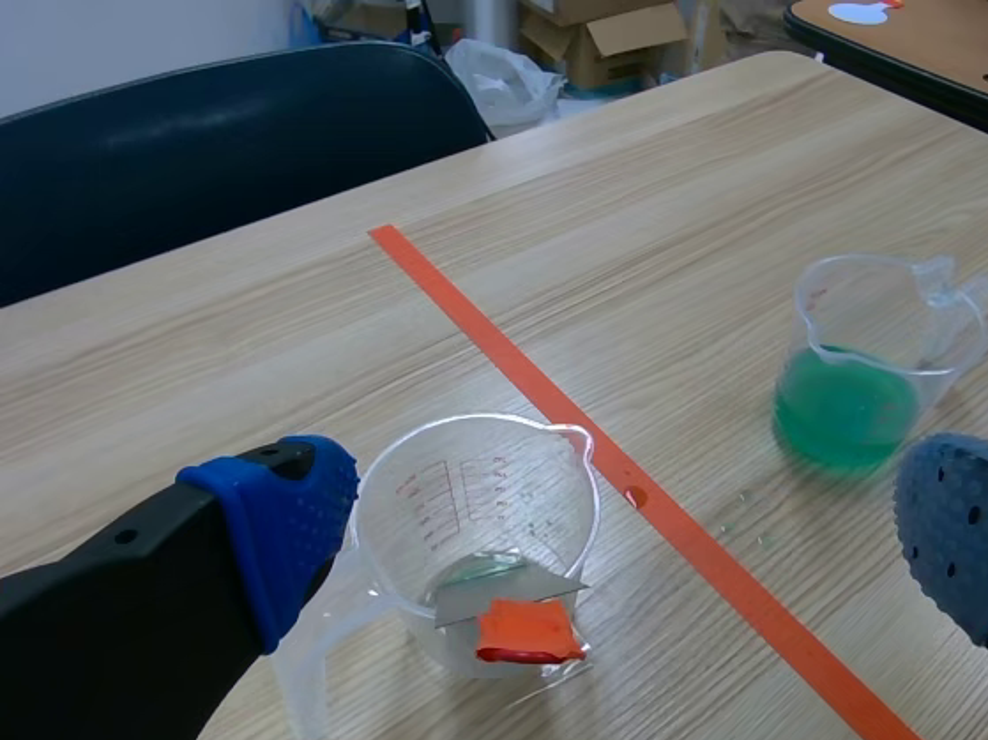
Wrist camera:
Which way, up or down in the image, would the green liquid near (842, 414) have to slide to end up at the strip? down
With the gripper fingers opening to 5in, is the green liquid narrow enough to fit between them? yes
